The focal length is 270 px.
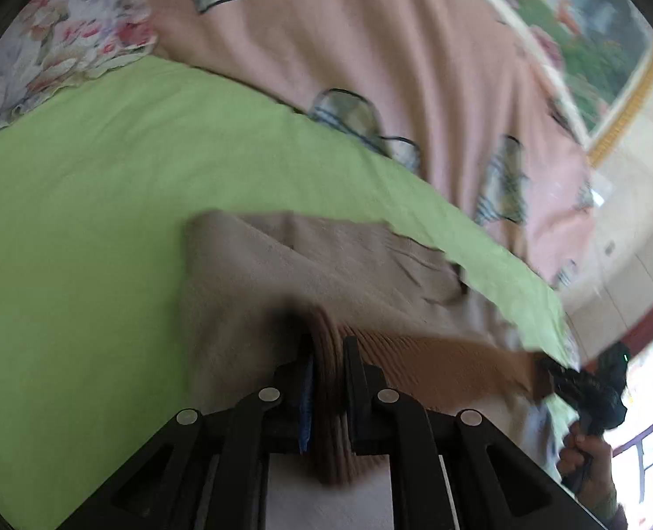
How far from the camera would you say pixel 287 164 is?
0.26 metres

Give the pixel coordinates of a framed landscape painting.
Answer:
(591, 35)

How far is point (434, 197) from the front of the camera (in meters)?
0.42

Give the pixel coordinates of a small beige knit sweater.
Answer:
(318, 259)

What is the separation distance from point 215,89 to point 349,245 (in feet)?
0.79

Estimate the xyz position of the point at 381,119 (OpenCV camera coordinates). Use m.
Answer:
(0.076, -0.206, 0.340)

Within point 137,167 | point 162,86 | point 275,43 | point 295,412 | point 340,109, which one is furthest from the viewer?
point 340,109

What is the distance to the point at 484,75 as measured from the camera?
27.8 centimetres

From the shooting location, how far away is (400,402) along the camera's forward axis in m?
0.07

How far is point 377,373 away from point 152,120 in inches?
10.24

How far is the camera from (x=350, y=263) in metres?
0.23

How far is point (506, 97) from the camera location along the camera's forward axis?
0.30 m

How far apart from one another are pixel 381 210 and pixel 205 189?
0.675 feet

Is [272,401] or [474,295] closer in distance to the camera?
[272,401]

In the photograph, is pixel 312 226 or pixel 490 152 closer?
pixel 312 226

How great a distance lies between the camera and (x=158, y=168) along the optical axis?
168 mm

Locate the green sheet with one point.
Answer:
[94,189]

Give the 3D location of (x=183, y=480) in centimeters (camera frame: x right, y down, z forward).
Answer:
(-3.4, 4.9, 4.1)

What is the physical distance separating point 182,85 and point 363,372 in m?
0.32

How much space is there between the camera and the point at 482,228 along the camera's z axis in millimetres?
503
